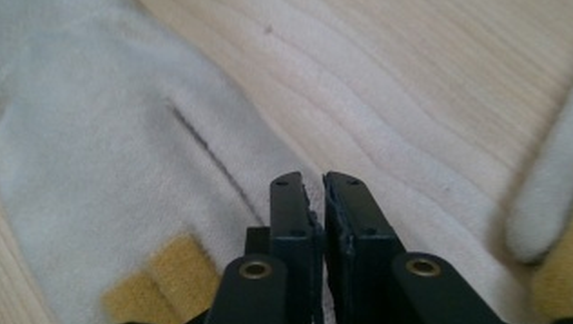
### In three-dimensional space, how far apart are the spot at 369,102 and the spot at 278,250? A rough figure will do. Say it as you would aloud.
Nine centimetres

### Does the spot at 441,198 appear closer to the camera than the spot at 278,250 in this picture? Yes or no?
No

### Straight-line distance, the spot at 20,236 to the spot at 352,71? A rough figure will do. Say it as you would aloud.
Twelve centimetres

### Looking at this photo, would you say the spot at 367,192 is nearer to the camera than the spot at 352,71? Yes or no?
Yes

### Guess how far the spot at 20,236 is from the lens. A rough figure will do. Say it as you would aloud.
Twelve centimetres

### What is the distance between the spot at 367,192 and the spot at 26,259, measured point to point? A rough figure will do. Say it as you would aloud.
Eleven centimetres

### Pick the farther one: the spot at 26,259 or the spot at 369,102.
The spot at 369,102

